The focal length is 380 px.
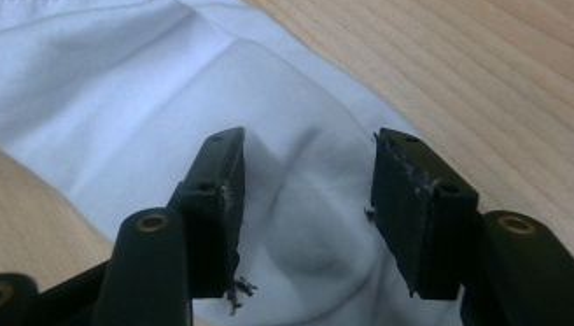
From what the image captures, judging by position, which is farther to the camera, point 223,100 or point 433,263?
point 223,100

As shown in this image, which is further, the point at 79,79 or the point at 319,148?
the point at 79,79

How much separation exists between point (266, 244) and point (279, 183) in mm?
16

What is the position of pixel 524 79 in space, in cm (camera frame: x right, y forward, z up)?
(7.9, 12.9, 2.8)

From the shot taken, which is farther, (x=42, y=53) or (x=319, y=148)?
(x=42, y=53)

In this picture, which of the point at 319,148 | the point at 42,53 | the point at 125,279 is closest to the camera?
the point at 125,279

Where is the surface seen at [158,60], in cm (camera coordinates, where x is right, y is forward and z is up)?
(-4.3, 12.4, 3.4)

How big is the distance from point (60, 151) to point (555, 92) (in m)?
0.164

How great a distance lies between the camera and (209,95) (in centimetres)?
11.4

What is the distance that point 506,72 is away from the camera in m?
0.130

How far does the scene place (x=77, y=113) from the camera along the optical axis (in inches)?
5.06

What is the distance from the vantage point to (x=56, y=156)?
0.123 metres

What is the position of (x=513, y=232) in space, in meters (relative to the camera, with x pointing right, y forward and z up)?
(0.039, 0.067, -0.012)

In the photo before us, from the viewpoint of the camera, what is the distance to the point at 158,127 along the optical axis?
114 mm

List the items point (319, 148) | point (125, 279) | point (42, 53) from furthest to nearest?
point (42, 53) → point (319, 148) → point (125, 279)

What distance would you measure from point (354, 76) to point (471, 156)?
0.153ft

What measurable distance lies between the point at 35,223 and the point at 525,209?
0.532 ft

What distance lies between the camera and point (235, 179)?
8.7cm

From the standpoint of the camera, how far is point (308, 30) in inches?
5.57

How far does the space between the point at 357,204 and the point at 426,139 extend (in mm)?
42

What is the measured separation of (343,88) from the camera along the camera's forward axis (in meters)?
0.130

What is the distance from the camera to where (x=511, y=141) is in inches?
4.88
